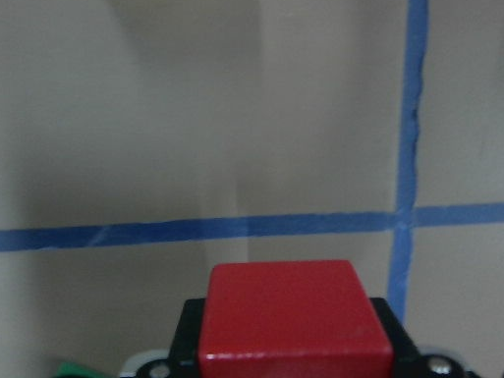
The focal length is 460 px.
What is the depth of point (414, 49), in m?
0.199
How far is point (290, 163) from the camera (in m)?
0.204
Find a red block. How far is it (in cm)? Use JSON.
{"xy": [290, 327], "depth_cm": 11.7}
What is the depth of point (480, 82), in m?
0.204
